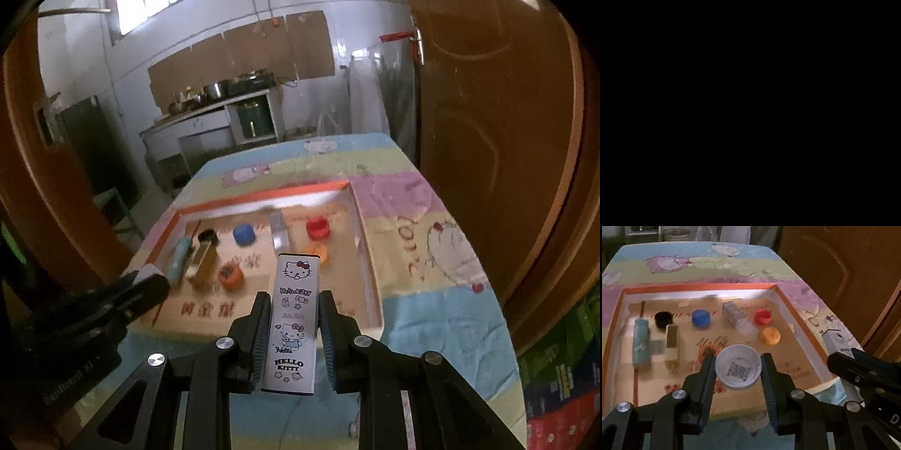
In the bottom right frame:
Query: Check whether the blue cap @ 701,317 measures more than 20 mm from side to side.
Result: Yep
Query: The tray @ 611,329 or the blue cap @ 701,317: which one is nearer the camera?
Result: The tray
Query: Report the depth value at the teal box @ 641,343. I need it in millimeters.
Result: ~226 mm
